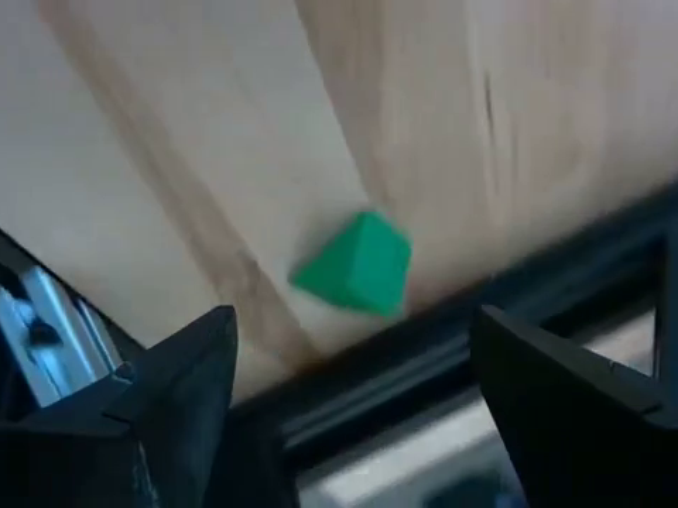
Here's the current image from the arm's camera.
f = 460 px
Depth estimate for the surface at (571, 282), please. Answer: Somewhere near 207 millimetres.
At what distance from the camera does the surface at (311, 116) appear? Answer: I'd estimate 137 millimetres.
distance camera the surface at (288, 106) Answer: Roughly 133 millimetres.
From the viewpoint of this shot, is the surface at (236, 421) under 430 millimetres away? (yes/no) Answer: yes
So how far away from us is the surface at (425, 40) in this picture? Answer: 134 millimetres from the camera.
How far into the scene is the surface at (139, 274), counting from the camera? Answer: Close to 152 millimetres.
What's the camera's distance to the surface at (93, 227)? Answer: About 136 millimetres from the camera.
